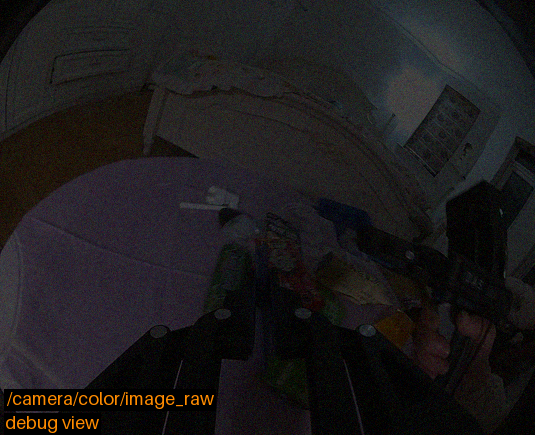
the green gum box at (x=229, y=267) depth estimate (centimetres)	19
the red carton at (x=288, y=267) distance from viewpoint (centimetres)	20
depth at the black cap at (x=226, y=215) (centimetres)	25
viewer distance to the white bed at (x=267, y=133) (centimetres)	95
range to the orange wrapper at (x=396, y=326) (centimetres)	24
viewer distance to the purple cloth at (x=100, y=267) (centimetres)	13
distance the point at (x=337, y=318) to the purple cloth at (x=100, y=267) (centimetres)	25
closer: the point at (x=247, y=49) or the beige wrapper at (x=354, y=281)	beige wrapper at (x=354, y=281)
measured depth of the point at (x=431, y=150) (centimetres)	206
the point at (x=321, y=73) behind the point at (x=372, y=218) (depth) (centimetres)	111
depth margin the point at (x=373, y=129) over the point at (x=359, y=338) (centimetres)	245
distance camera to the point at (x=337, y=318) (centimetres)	22
